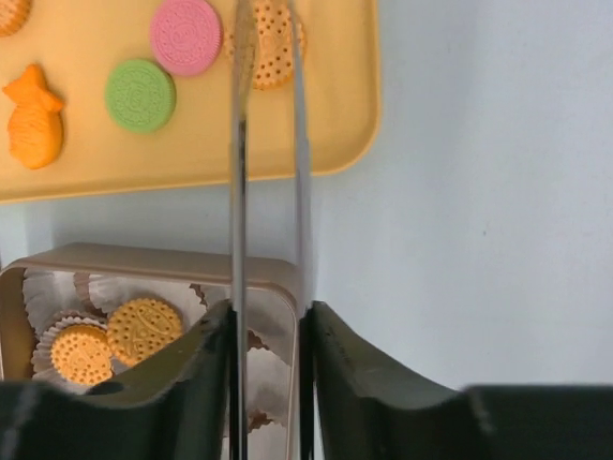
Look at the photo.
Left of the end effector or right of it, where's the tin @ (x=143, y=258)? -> Left.
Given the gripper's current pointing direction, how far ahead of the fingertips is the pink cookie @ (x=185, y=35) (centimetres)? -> 17.7 centimetres.
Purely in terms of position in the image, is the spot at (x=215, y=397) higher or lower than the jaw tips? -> Lower.
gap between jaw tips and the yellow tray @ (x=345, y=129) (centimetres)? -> 14.6 centimetres.
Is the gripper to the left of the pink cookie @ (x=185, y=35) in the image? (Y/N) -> N.
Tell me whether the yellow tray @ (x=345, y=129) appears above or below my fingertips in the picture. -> Above.
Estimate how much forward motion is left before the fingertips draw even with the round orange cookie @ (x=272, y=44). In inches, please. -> 6.4 inches.
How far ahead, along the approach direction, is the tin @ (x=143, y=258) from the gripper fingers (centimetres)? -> 8.3 centimetres.
